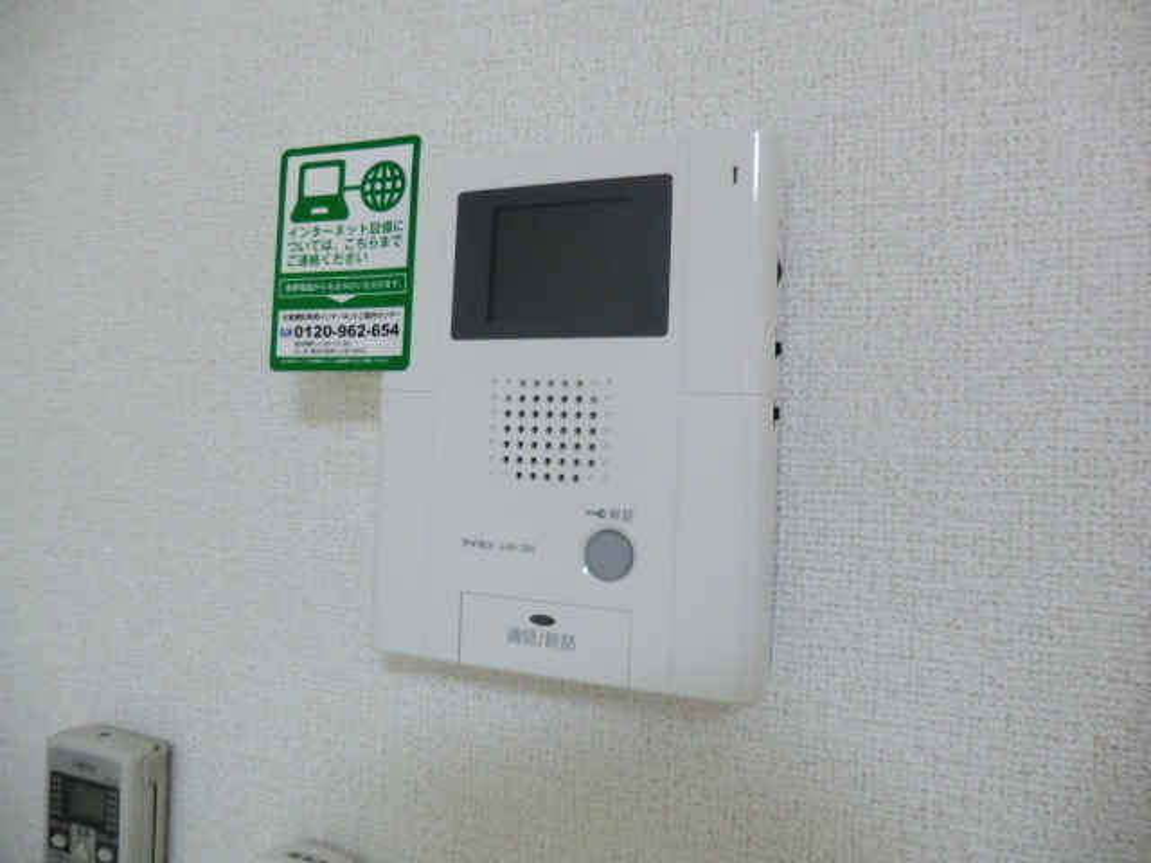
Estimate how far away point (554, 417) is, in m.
0.321
